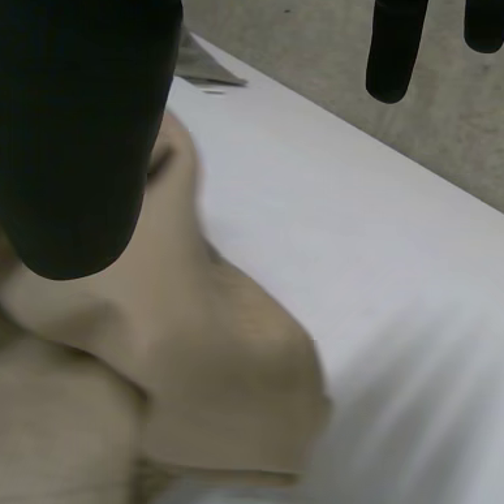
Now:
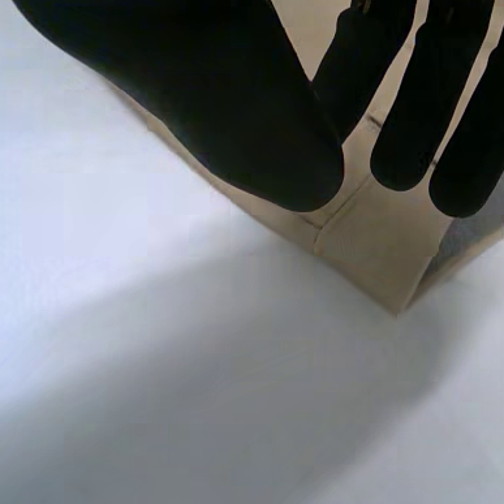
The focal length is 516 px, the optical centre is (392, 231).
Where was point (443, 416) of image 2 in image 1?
out of view
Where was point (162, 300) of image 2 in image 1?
out of view
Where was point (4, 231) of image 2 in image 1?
out of view
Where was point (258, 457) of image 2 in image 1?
out of view
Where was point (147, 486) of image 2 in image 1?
out of view
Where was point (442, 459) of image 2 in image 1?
out of view
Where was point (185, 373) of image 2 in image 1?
out of view
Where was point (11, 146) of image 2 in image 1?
out of view
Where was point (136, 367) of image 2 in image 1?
out of view
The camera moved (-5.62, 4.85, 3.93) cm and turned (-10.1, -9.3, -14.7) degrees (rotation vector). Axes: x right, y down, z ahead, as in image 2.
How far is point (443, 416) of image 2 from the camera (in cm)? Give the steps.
Same point in image 1: out of view, so can't triangulate
Depth ≈ 31.3 cm
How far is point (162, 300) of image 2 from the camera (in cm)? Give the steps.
Same point in image 1: out of view, so can't triangulate
Depth ≈ 28.4 cm
